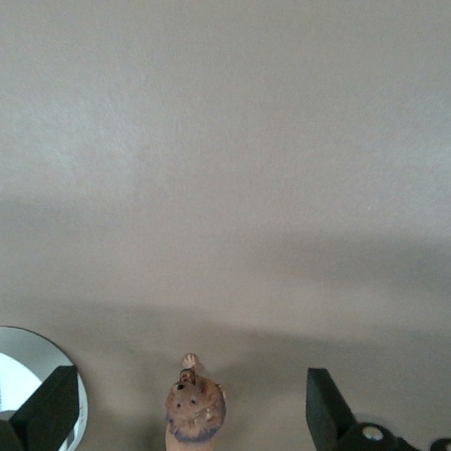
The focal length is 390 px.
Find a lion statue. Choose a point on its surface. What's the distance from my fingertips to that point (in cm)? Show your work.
Where the fingertips would meet: at (193, 391), depth ~ 16.4 cm
Lion statue: at (192, 413), depth ~ 19.8 cm
Ahead = object depth - fingertip depth = 19.8 - 16.4 = 3.4 cm
Right of the fingertips ~ -0.2 cm
Down from the fingertips ~ 2.4 cm
Straight-line distance = sqrt(ahead**2 + right**2 + down**2) = sqrt(3.4**2 + (-0.2)**2 + 2.4**2) = 4.2 cm
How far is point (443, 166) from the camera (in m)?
0.239
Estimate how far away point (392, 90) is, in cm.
23.6
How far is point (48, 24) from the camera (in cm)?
24.6
